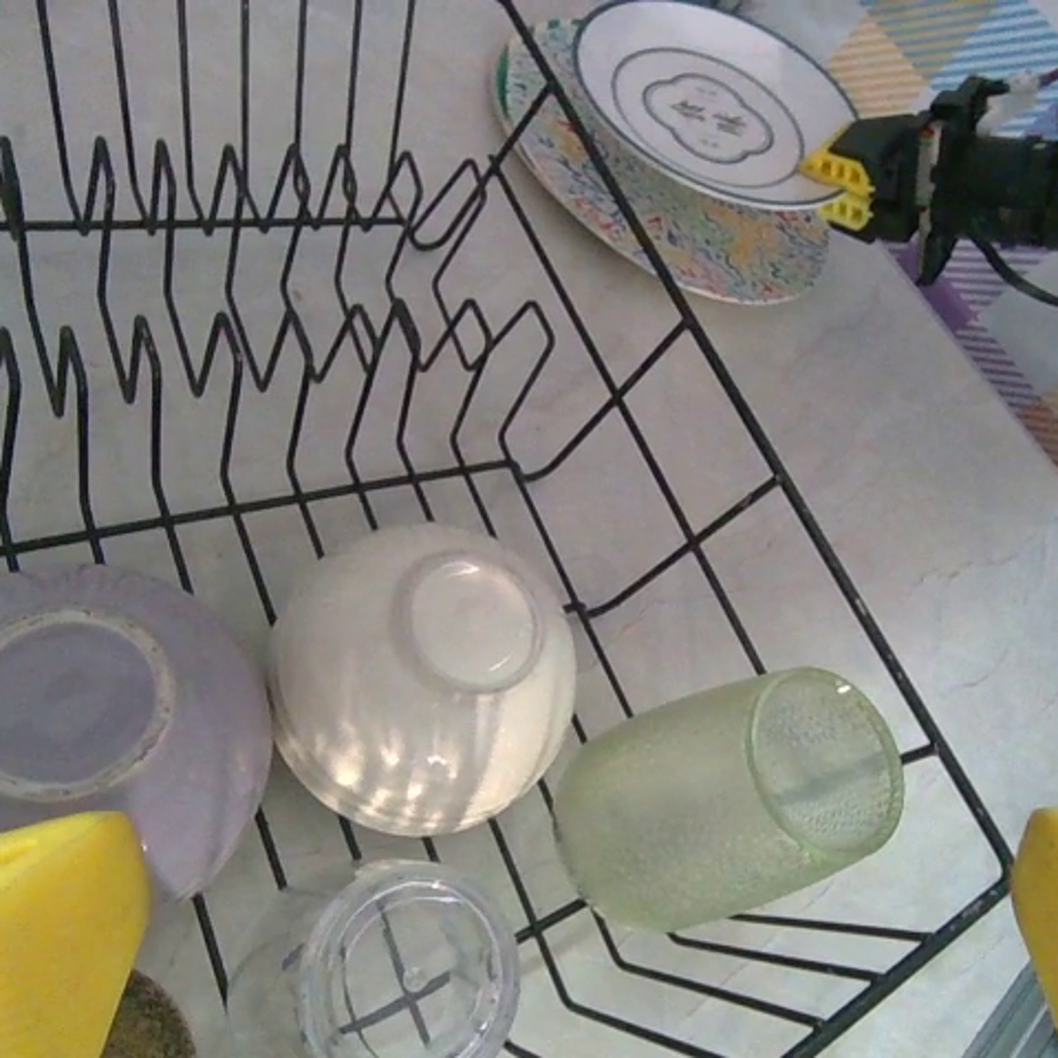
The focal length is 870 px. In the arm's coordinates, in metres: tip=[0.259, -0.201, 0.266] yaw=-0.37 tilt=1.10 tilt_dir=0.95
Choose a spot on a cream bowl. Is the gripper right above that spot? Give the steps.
Cream bowl: pixel (422, 675)
Going straight down, the gripper lands at: (310, 993)
Gap right in the picture ≈ 0.022 m
Gap up in the picture ≈ 0.089 m
Picture right, in the arm's axes = (cos(yaw), sin(yaw)) = (cos(-0.37), sin(-0.37)) = (0.932, -0.362)
Picture up, in the arm's axes = (-sin(yaw), cos(yaw)) = (0.362, 0.932)
Move = gap right × picture right + gap up × picture up = 0.022 × (0.932, -0.362) + 0.089 × (0.362, 0.932) = (0.053, 0.075) m
Goal = tip + move = (0.259, -0.201) + (0.053, 0.075) = (0.312, -0.126) m
Length of the move = √(0.053² + 0.075²) = 0.092 m
Lined up (within 0.02 m)? 0.092 ≥ 0.02, so no
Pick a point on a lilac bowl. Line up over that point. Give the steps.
Lilac bowl: pixel (67, 717)
Going straight down, the gripper lands at: (310, 993)
Gap right in the picture ≈ -0.068 m
Gap up in the picture ≈ 0.059 m
Picture right, in the arm's axes = (cos(yaw), sin(yaw)) = (cos(-0.37), sin(-0.37)) = (0.932, -0.362)
Picture up, in the arm's axes = (-sin(yaw), cos(yaw)) = (0.362, 0.932)
Move = gap right × picture right + gap up × picture up = -0.068 × (0.932, -0.362) + 0.059 × (0.362, 0.932) = (-0.042, 0.080) m
Goal = tip + move = (0.259, -0.201) + (-0.042, 0.080) = (0.217, -0.121) m
Length of the move = √((-0.042)² + 0.080²) = 0.090 m
Already lined up (within 0.02 m)? 0.090 ≥ 0.02, so no
